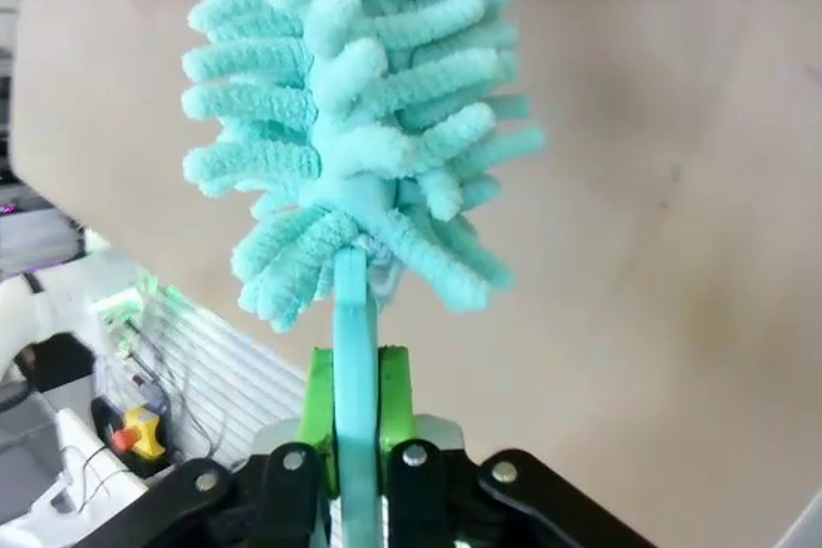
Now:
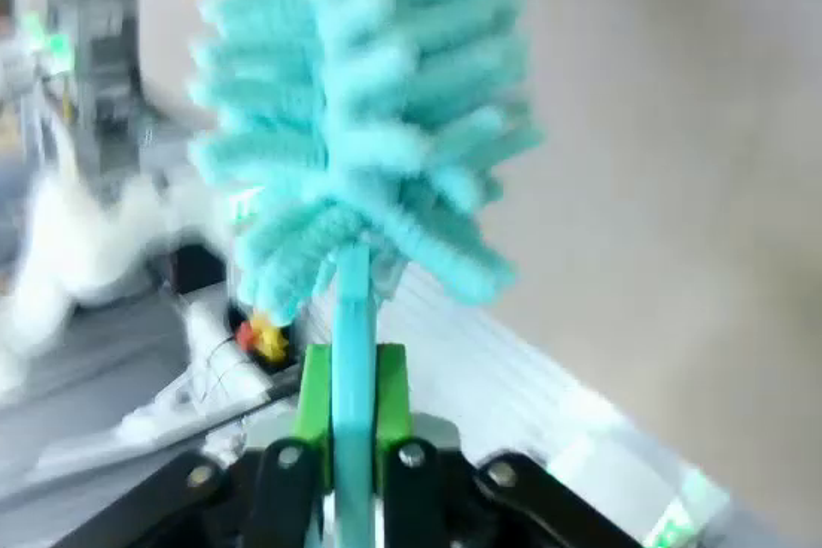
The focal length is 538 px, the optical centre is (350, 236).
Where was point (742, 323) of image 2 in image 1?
[642, 408]
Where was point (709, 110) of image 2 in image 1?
[617, 218]
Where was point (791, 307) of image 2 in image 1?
[690, 391]
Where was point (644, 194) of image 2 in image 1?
[547, 295]
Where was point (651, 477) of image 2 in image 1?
hidden
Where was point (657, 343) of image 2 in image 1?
[558, 430]
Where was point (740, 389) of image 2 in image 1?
[642, 466]
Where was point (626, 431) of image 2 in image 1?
hidden
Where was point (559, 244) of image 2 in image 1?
[459, 341]
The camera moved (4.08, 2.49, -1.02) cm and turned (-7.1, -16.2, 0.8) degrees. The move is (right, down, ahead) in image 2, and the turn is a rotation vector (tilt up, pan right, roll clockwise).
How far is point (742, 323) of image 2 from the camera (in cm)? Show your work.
In image 1: (642, 408)
Lens distortion: too large to triangulate
Depth ≈ 28.4 cm
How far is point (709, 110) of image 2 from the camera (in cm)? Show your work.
In image 1: (617, 218)
Lens distortion: too large to triangulate
Depth ≈ 26.9 cm
